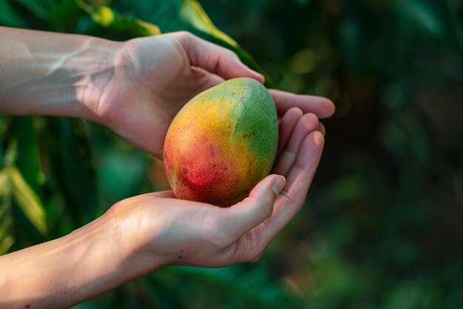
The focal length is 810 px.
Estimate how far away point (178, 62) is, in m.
0.653
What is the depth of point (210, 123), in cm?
58.1
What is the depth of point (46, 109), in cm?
65.7
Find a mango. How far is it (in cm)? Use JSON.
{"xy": [222, 143], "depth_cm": 57.8}
